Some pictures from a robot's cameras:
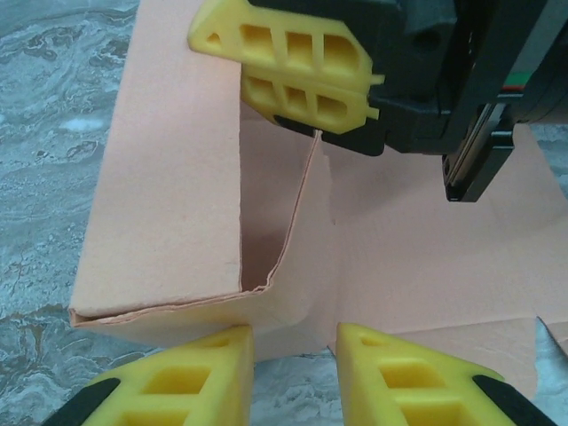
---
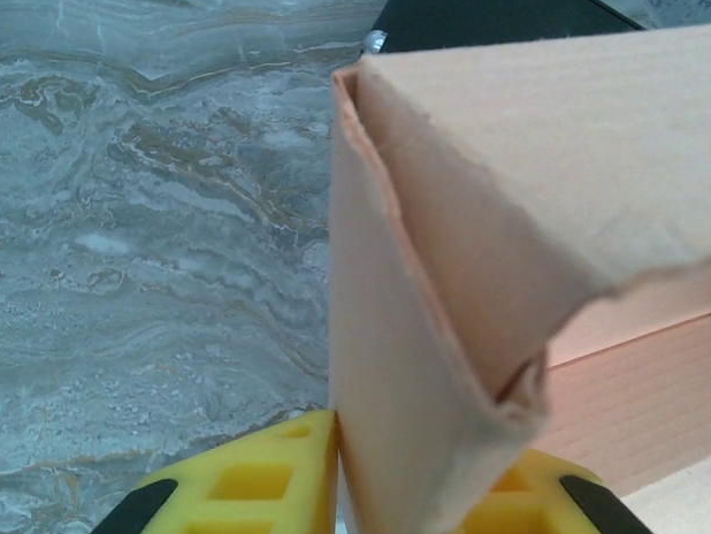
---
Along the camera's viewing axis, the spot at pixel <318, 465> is seven centimetres out.
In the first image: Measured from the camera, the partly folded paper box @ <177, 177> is nine centimetres away.
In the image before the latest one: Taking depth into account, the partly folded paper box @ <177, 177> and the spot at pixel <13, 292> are seventeen centimetres apart.
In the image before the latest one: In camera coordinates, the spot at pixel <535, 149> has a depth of twenty-one centimetres.
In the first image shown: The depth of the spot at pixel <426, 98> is nine centimetres.
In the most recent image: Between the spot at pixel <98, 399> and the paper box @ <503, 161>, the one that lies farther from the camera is the spot at pixel <98, 399>.
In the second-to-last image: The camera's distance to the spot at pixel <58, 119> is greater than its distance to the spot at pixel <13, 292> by six centimetres.
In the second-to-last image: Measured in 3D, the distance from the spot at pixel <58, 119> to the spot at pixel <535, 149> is thirty-two centimetres.
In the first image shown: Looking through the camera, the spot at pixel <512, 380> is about fifteen centimetres away.
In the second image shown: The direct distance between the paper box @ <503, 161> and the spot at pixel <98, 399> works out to thirty centimetres.
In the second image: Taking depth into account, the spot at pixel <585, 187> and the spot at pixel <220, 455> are six centimetres apart.
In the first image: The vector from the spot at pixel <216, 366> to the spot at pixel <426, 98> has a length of eight centimetres.
